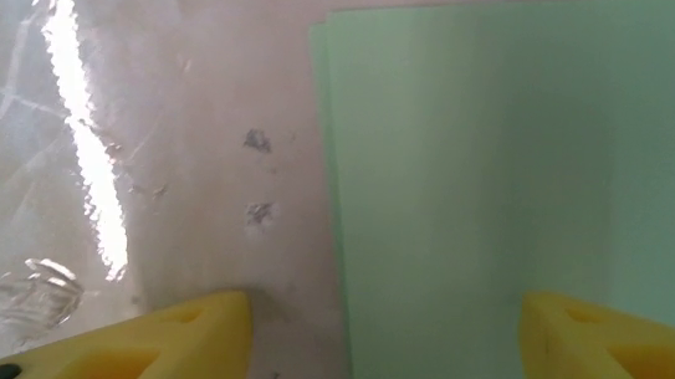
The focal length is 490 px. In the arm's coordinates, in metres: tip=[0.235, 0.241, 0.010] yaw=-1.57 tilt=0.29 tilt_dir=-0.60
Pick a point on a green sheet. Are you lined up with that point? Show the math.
Green sheet: at (583, 149)
Spot straight below the gripper: (384, 308)
Offset right in the image ≈ 0.039 m
Offset up in the image ≈ 0.031 m
Image right, in the arm's axes = (cos(yaw), sin(yaw)) = (cos(-1.57), sin(-1.57)) = (0.001, -1.000)
Image up, in the arm's axes = (-sin(yaw), cos(yaw)) = (1.000, 0.001)
Move = offset right · image right + offset up · image up = 0.039 · (0.001, -1.000) + 0.031 · (1.000, 0.001) = (0.031, -0.039) m
Goal = tip + move = (0.235, 0.241) + (0.031, -0.039) = (0.266, 0.202) m
Length of the move = √(0.031² + (-0.039)²) = 0.050 m
Lined up (within 0.02 m)? 0.050 ≥ 0.02, so no
